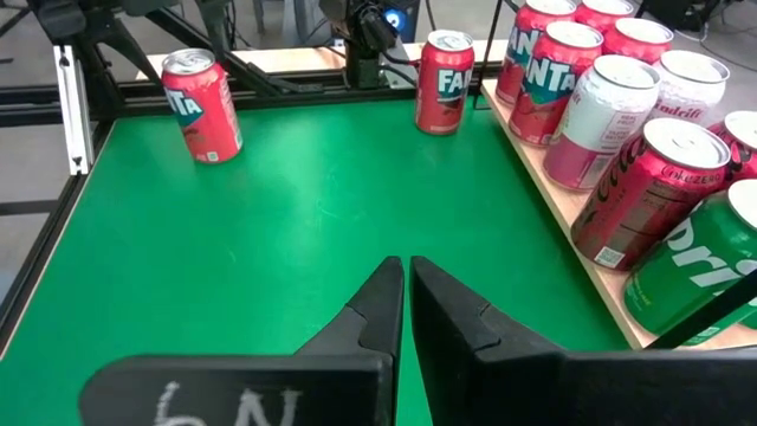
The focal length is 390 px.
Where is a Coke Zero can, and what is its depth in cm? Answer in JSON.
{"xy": [666, 170], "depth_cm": 25.6}
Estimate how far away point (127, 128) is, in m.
0.519
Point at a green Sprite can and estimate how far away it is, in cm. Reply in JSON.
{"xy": [703, 258], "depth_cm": 23.6}
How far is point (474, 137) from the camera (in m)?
0.527
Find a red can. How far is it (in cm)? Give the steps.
Position in the image: (195, 84)
Endpoints: (185, 49), (217, 161)
Size in pixels = √((217 − 185)² + (161 − 49)²) = 116 px
Real size ≈ 12.8 cm
Depth = focal length × real size ÷ size in pixels = 390 × 12.8 ÷ 116 = 43.0 cm
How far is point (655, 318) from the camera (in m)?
0.280
